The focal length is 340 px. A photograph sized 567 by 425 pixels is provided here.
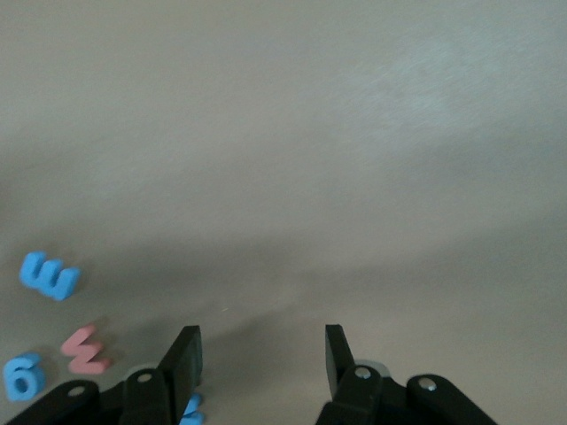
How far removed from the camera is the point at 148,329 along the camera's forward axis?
24.8 cm

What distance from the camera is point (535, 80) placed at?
216 mm

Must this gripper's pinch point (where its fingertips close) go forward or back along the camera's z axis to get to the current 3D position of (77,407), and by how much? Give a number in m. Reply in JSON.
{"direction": "back", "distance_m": 0.067}

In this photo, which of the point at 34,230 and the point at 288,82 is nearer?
the point at 288,82

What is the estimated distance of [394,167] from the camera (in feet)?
0.743

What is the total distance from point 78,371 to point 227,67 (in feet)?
0.786

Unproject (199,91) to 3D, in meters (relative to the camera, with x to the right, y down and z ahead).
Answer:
(-0.058, -0.083, 0.231)

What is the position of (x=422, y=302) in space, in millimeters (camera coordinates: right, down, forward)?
(93, 60, 233)

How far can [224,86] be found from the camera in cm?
22.9

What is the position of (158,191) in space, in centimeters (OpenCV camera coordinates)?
(-8.9, -1.6, 23.9)

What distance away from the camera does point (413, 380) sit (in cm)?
10.7

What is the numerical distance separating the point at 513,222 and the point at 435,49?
0.408 ft

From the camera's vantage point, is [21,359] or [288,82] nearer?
[288,82]

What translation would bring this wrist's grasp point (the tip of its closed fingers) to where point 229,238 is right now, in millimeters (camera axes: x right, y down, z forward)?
(-28, -43, 74)

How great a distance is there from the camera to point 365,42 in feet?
0.724

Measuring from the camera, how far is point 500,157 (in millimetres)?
221

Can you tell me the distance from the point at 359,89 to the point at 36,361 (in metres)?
0.303

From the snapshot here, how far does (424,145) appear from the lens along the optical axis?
0.735 ft

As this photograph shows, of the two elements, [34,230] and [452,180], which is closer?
[452,180]

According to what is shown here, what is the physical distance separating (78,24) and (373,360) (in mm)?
309

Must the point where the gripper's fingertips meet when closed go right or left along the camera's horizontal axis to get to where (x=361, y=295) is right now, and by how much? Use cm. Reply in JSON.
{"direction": "right", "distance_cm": 6.3}

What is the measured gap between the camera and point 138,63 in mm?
232

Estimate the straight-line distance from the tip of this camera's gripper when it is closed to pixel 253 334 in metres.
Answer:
0.084

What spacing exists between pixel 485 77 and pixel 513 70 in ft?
0.056

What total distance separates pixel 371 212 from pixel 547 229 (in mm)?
116
